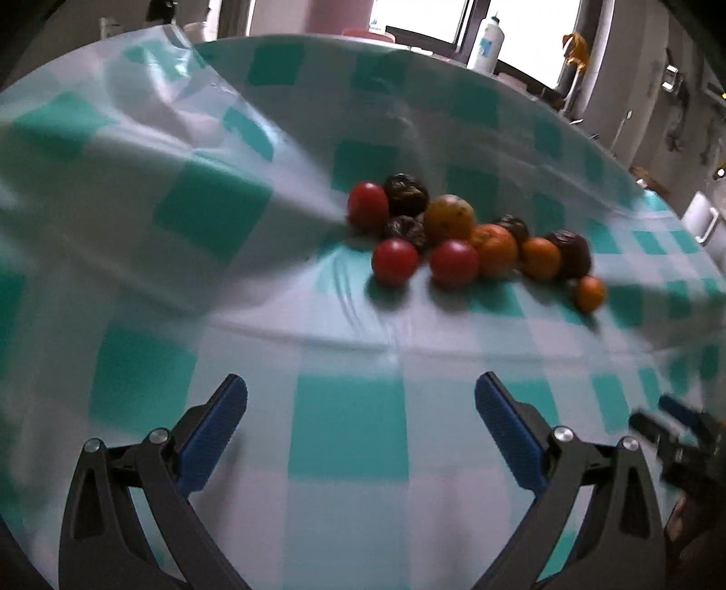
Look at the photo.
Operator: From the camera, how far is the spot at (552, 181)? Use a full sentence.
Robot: The depth of the spot at (552, 181) is 26 centimeters.
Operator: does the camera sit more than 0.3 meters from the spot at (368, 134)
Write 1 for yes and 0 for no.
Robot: 0
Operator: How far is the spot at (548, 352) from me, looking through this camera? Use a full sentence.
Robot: The distance from the camera to the spot at (548, 352) is 18 centimeters.
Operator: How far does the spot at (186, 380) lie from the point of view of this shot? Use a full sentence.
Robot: The spot at (186, 380) has a depth from the camera of 12 centimeters.
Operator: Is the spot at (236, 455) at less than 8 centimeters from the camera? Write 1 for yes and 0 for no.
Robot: 0
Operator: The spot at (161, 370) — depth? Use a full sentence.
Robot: The spot at (161, 370) is at a depth of 12 centimeters.
